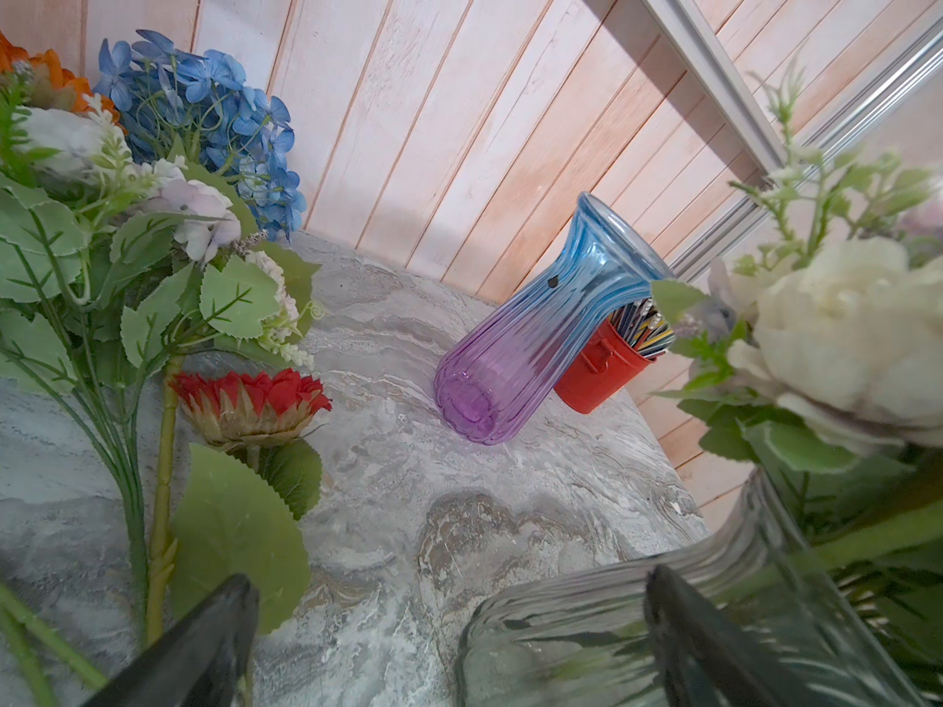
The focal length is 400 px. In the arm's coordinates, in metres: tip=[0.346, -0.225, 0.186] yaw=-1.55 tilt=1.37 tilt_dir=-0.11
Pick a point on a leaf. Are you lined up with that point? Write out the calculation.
Leaf: at (237, 531)
Going straight down, the gripper lands: below the picture
Gap right in the picture ≈ -0.040 m
Gap up in the picture ≈ 0.068 m
Picture right, in the arm's axes = (cos(yaw), sin(yaw)) = (cos(-1.55), sin(-1.55)) = (0.021, -1.000)
Picture up, in the arm's axes = (-sin(yaw), cos(yaw)) = (1.000, 0.021)
Move = gap right * picture right + gap up * picture up = -0.040 * (0.021, -1.000) + 0.068 * (1.000, 0.021) = (0.067, 0.041) m
Target = tip + move = (0.346, -0.225) + (0.067, 0.041) = (0.413, -0.184) m
Distance to move = sqrt(0.067^2 + 0.041^2) = 0.079 m
Lined up (within 0.02 m)? 0.079 >= 0.02, so no
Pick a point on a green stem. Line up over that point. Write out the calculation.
Green stem: at (162, 499)
Going straight down, the gripper lands: below the picture
Gap right in the picture ≈ -0.078 m
Gap up in the picture ≈ 0.078 m
Picture right, in the arm's axes = (cos(yaw), sin(yaw)) = (cos(-1.55), sin(-1.55)) = (0.021, -1.000)
Picture up, in the arm's axes = (-sin(yaw), cos(yaw)) = (1.000, 0.021)
Move = gap right * picture right + gap up * picture up = -0.078 * (0.021, -1.000) + 0.078 * (1.000, 0.021) = (0.076, 0.080) m
Target = tip + move = (0.346, -0.225) + (0.076, 0.080) = (0.422, -0.145) m
Distance to move = sqrt(0.076^2 + 0.080^2) = 0.110 m
Lined up before the move (within 0.02 m)? 0.110 >= 0.02, so no
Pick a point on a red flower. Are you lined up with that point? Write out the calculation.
Red flower: at (260, 410)
Going straight down, the gripper lands: below the picture
Gap right in the picture ≈ -0.053 m
Gap up in the picture ≈ 0.118 m
Picture right, in the arm's axes = (cos(yaw), sin(yaw)) = (cos(-1.55), sin(-1.55)) = (0.021, -1.000)
Picture up, in the arm's axes = (-sin(yaw), cos(yaw)) = (1.000, 0.021)
Move = gap right * picture right + gap up * picture up = -0.053 * (0.021, -1.000) + 0.118 * (1.000, 0.021) = (0.117, 0.055) m
Target = tip + move = (0.346, -0.225) + (0.117, 0.055) = (0.463, -0.170) m
Distance to move = sqrt(0.117^2 + 0.055^2) = 0.129 m
Lined up (within 0.02 m)? 0.129 >= 0.02, so no
